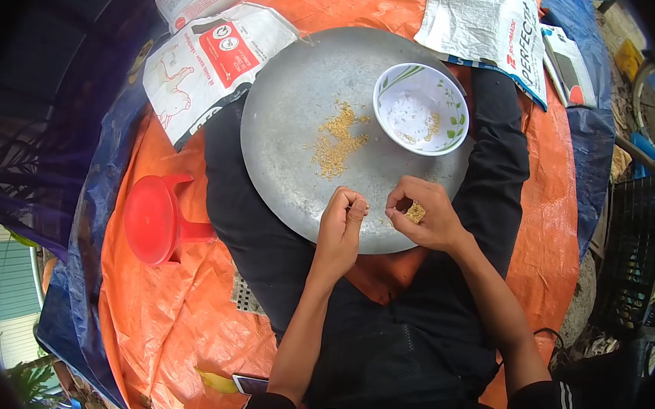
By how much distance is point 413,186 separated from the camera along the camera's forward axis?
285 mm

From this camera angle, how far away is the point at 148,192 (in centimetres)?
42.2

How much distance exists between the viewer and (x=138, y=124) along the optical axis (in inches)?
23.15

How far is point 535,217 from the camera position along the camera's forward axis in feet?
1.270

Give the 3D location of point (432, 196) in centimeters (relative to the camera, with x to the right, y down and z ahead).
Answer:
(13.0, -1.1, 27.0)

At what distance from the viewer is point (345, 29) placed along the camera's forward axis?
43.4cm

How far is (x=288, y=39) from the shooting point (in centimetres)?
41.6

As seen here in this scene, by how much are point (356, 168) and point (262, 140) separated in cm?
19.7

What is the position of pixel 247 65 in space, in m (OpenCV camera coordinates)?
(-0.188, -0.329, 0.460)

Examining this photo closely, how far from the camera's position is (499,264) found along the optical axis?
1.034 feet

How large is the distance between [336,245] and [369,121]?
0.295 meters

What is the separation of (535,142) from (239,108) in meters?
0.706

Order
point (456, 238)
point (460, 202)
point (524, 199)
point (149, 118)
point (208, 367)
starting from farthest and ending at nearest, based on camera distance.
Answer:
1. point (149, 118)
2. point (208, 367)
3. point (524, 199)
4. point (460, 202)
5. point (456, 238)

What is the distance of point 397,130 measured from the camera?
45.6cm

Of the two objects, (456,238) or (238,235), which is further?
(238,235)

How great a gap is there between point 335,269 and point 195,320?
522mm

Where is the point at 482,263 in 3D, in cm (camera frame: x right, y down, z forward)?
(22.5, 8.4, 27.9)

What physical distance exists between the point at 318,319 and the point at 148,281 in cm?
58.9

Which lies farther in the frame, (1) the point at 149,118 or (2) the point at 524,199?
(1) the point at 149,118

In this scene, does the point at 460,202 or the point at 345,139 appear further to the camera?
the point at 345,139

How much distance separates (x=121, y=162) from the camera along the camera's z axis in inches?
21.97

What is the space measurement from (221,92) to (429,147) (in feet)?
1.563

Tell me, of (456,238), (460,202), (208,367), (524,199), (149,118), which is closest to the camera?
(456,238)
